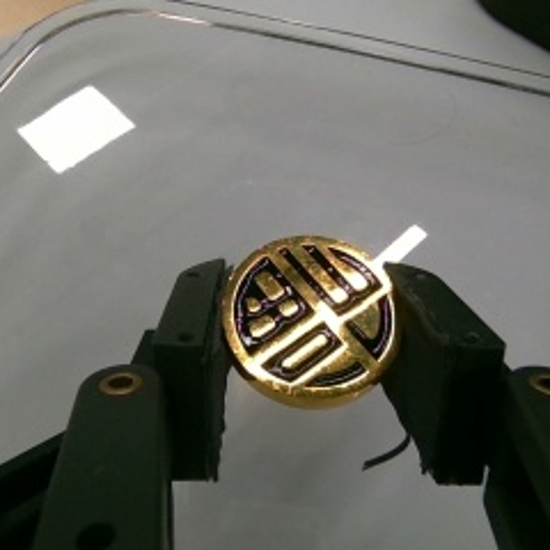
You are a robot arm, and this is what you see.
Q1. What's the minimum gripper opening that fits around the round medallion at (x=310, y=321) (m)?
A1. 0.031 m

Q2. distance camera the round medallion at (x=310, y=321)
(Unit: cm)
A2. 9.2 cm

